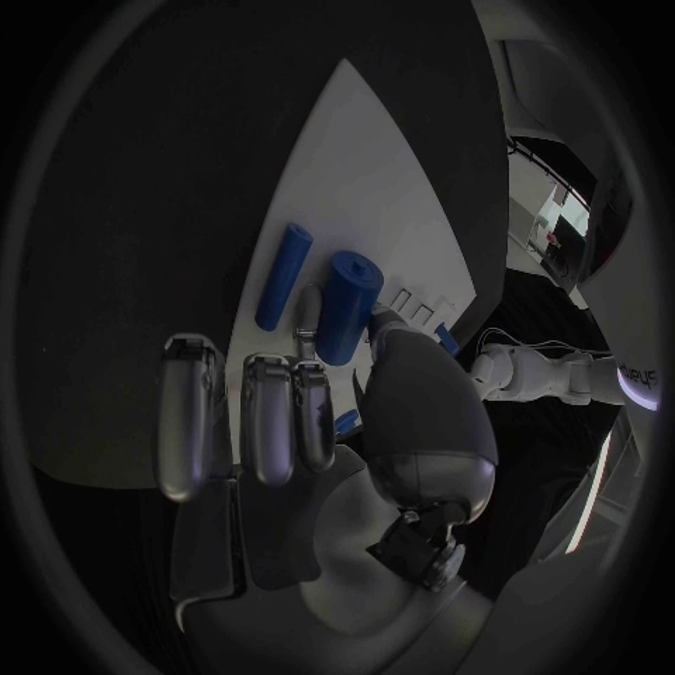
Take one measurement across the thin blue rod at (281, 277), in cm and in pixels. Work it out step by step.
Physical span ≈ 1.3 cm
Edges: (269, 273), (294, 283)
Span in the image = √((294 − 269)² + (283 − 273)²) = 27 px
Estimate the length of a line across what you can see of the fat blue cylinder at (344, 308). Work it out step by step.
Physical span ≈ 2.9 cm
Edges: (322, 302), (370, 316)
Span in the image = √((370 − 322)² + (316 − 302)²) = 50 px
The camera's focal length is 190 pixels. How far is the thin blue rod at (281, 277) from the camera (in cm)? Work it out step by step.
Depth = focal length × physical span ÷ span in the image = 190 × 1.3 ÷ 27 = 9.1 cm
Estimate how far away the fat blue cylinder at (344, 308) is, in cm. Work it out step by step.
Depth = focal length × physical span ÷ span in the image = 190 × 2.9 ÷ 50 = 11.0 cm
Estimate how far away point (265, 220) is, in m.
0.083
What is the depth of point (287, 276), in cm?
8.9
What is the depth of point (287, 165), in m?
0.072
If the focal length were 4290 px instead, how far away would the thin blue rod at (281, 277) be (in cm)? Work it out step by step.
Depth = focal length × physical span ÷ span in the image = 4290 × 1.3 ÷ 27 = 206.6 cm
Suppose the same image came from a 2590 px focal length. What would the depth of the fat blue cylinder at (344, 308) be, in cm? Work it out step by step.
Depth = focal length × physical span ÷ span in the image = 2590 × 2.9 ÷ 50 = 150.2 cm
